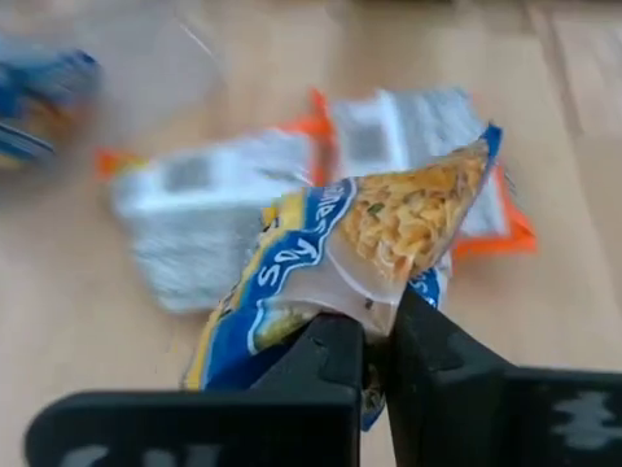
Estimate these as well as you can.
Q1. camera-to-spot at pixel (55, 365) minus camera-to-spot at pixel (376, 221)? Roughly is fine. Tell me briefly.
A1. Approximately 0.14m.

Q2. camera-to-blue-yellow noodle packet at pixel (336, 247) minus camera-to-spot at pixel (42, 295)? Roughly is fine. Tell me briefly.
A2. Approximately -0.16m.

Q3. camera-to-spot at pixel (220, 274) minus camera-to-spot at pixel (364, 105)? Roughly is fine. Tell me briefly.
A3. Approximately -0.05m.

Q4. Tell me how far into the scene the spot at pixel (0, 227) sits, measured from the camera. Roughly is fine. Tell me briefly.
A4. Somewhere near 0.27m.

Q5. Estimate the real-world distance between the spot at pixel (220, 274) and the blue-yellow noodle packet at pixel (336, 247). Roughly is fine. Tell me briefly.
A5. roughly 0.14m

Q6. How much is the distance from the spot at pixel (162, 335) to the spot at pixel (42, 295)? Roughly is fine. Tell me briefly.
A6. Best guess: 0.08m.

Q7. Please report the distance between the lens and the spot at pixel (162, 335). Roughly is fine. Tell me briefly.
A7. Its depth is about 0.25m.

